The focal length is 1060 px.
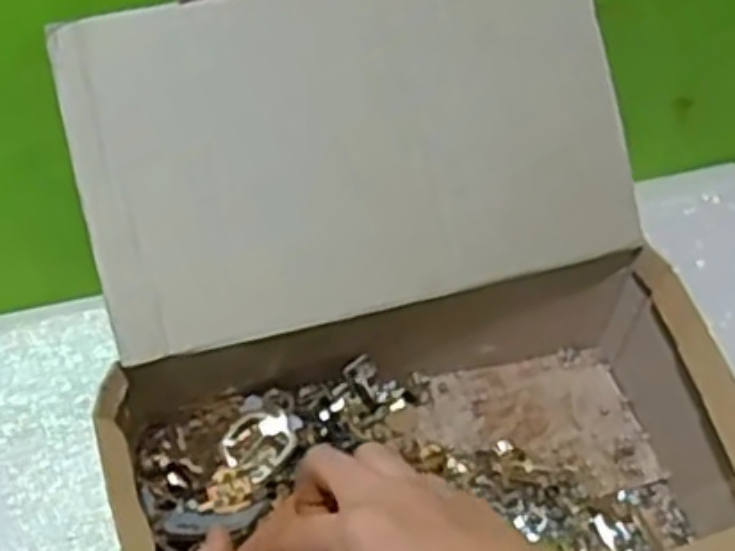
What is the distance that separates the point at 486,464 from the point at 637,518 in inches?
3.62

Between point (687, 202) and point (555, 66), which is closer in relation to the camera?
point (555, 66)

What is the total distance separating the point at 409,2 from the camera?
62.5 cm

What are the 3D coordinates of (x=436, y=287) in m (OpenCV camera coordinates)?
(0.039, 0.007, 0.621)

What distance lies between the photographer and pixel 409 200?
2.069 feet

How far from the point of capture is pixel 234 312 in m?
0.593

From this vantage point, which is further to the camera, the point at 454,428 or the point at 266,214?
the point at 454,428

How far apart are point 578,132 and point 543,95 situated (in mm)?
31

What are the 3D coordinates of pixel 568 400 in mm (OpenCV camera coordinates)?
(129, 81, 702)

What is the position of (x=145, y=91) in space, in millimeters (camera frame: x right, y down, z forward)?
(-124, -103, 587)

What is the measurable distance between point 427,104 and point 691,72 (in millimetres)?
263

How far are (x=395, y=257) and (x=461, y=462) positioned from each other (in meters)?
0.132

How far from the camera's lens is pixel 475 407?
0.692 m

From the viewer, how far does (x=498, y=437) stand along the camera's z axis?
68.1 centimetres

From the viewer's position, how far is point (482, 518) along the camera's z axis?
427 mm

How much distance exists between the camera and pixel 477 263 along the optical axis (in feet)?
2.079

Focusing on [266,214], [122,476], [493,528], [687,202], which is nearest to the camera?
[493,528]

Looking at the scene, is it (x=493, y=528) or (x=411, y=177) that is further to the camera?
(x=411, y=177)

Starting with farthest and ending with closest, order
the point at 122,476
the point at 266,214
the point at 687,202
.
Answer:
the point at 687,202 → the point at 266,214 → the point at 122,476

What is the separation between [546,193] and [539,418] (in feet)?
0.486

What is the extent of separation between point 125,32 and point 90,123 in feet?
0.184

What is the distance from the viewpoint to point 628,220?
64.3 cm

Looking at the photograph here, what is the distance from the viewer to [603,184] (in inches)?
25.27
